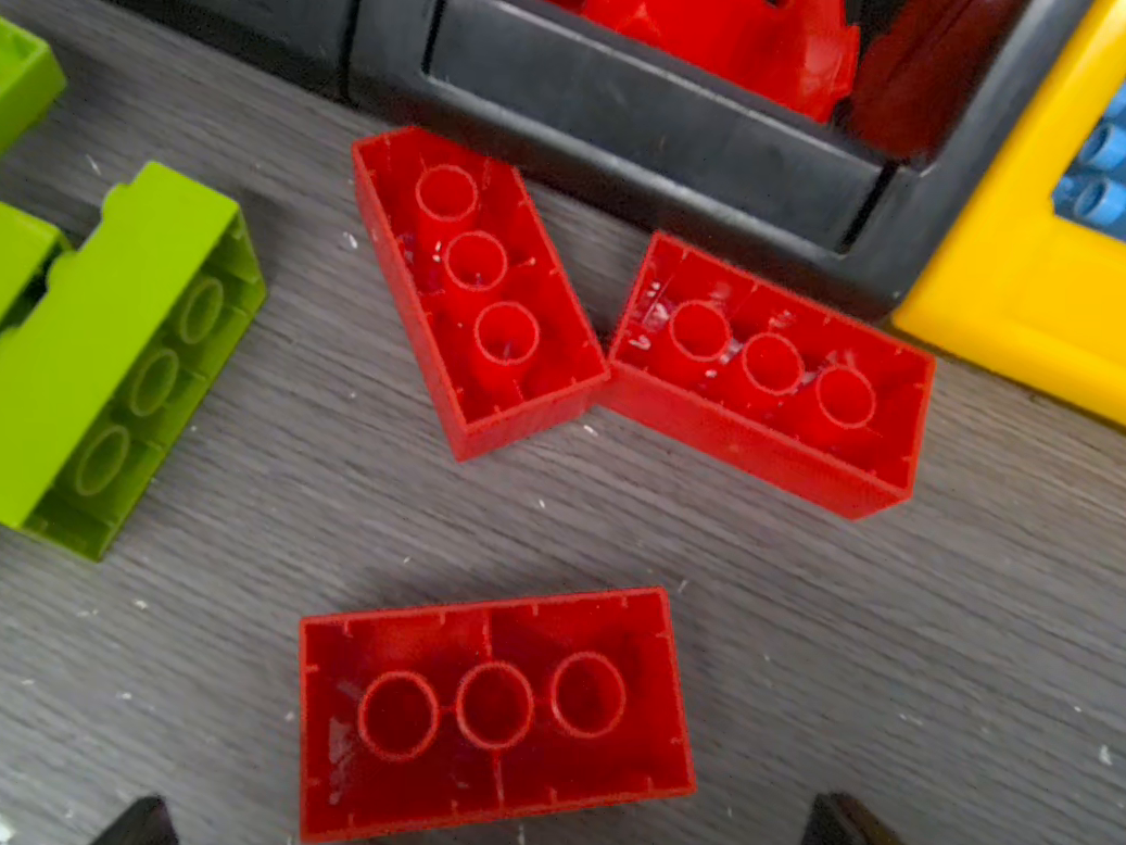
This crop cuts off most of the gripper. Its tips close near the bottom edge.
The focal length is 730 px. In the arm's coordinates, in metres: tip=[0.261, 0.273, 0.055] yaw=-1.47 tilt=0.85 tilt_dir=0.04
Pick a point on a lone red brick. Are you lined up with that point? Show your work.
Lone red brick: pixel (493, 716)
Where the gripper would land if lowered vertically: (481, 809)
Offset right in the image ≈ 0.002 m
Offset up in the image ≈ 0.013 m
Image right, in the arm's axes = (cos(yaw), sin(yaw)) = (cos(-1.47), sin(-1.47)) = (0.101, -0.995)
Image up, in the arm's axes = (-sin(yaw), cos(yaw)) = (0.995, 0.101)
Move = offset right × image right + offset up × image up = 0.002 × (0.101, -0.995) + 0.013 × (0.995, 0.101) = (0.013, -0.001) m
Goal = tip + move = (0.261, 0.273) + (0.013, -0.001) = (0.274, 0.272) m
Distance to move = √(0.013² + (-0.001)²) = 0.013 m
Lined up (within 0.02 m)? 0.013 < 0.02, so yes
